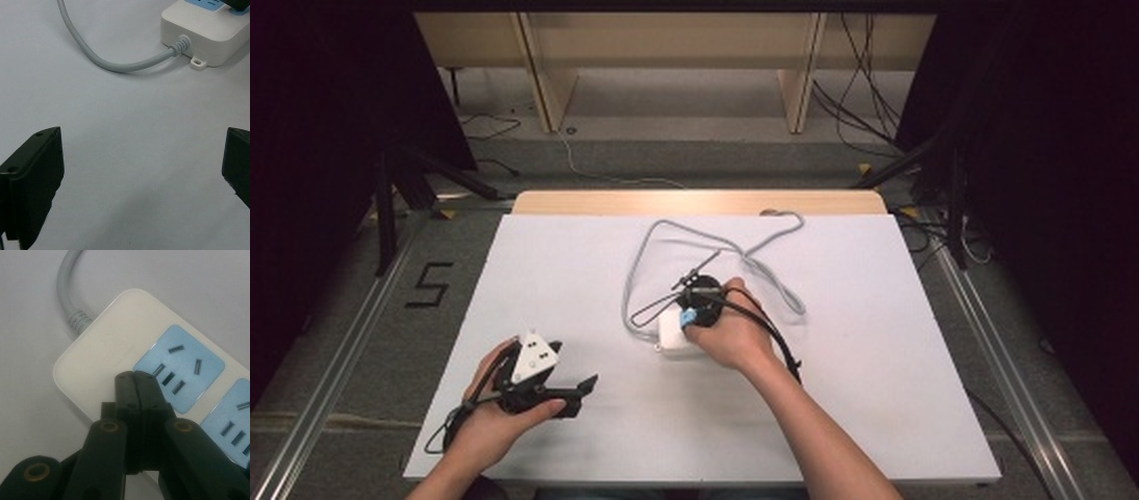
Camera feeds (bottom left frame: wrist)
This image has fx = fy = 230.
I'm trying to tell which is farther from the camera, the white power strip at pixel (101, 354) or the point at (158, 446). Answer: The white power strip at pixel (101, 354).
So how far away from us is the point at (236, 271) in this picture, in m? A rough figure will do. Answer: Approx. 0.16m.
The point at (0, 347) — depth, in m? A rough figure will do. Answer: Approx. 0.15m.
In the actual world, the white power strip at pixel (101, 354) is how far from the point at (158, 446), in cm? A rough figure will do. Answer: Approx. 6cm.
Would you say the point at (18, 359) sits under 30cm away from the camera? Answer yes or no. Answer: Yes.
